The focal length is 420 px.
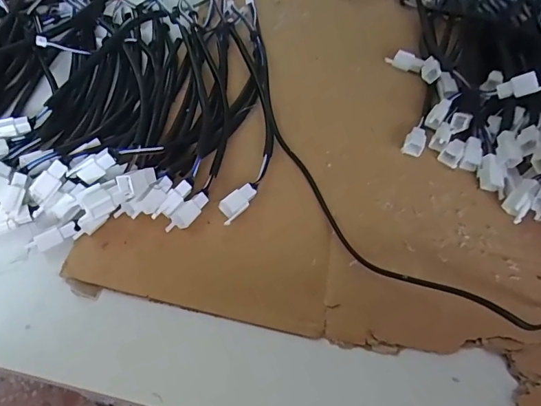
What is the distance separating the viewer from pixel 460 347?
30.0 cm

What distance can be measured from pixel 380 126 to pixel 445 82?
100 mm

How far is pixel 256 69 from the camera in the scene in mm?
437

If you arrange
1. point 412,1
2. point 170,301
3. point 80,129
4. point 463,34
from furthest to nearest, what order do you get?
point 412,1 > point 463,34 > point 80,129 > point 170,301

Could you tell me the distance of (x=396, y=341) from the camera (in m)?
0.293

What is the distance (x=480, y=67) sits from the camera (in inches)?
18.39

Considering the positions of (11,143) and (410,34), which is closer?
(11,143)

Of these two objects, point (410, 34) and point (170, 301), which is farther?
point (410, 34)

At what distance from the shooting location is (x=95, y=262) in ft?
0.973

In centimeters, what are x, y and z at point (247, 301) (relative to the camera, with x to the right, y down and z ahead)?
(-1.7, 6.9, 29.3)

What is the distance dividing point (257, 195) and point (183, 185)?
60 millimetres

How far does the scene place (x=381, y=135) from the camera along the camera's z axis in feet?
1.343

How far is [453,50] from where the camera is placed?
18.99 inches

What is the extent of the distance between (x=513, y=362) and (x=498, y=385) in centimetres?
1.9

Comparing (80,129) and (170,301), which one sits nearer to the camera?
(170,301)

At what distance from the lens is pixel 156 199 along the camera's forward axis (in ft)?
1.015

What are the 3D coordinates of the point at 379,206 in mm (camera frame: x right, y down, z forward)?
(90, 3, 356)

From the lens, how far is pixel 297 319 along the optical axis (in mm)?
293

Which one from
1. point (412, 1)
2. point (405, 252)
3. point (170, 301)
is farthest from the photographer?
point (412, 1)

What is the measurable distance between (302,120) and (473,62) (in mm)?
211

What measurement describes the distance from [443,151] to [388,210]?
8.9 centimetres

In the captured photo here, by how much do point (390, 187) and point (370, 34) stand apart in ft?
0.767

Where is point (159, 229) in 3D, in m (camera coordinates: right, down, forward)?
(-0.085, 0.020, 0.316)
